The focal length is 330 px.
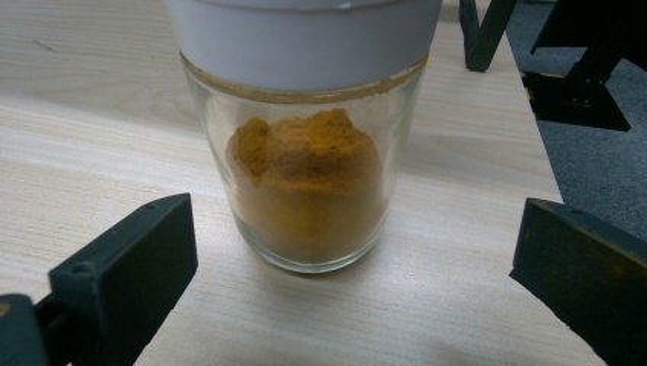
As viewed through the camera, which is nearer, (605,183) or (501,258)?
(501,258)

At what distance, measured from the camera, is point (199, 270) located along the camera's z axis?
0.127 meters

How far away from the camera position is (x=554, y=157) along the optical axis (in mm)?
1067

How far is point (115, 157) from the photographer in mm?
166

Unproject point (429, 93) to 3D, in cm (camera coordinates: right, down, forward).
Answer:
(6.6, -5.5, 20.6)

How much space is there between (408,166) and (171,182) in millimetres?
114

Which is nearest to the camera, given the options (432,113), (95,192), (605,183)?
(95,192)

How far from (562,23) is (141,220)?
1.467 meters

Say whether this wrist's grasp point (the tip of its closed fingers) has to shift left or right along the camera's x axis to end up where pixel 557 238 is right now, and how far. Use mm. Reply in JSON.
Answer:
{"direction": "right", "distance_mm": 44}

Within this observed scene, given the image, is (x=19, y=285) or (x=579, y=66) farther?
(x=579, y=66)

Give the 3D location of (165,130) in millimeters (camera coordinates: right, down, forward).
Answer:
(-86, -29, 181)

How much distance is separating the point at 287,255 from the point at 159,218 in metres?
0.049

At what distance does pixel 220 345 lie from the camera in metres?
0.109

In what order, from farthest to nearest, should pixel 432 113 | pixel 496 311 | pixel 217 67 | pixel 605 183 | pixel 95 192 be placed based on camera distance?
pixel 605 183 > pixel 432 113 > pixel 95 192 > pixel 496 311 > pixel 217 67

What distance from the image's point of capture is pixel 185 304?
0.387ft

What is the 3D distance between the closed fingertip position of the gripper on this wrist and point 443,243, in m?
0.050

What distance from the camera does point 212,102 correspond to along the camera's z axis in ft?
0.232

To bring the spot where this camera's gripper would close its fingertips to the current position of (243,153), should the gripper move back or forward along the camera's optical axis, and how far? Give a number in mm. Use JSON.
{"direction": "back", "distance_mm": 35}

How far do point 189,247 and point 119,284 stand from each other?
0.025m

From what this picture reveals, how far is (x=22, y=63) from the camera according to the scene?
225mm

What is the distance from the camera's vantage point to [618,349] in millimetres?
63

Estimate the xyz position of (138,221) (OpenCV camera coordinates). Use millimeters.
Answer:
(-40, 8, 71)

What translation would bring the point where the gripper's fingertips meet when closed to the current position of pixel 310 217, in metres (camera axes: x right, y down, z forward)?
(-0.012, 0.003, -0.021)

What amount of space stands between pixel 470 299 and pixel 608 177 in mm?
1219

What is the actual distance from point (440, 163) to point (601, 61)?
1.398 metres

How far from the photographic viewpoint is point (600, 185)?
99.4 cm

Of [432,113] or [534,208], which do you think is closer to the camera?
[534,208]
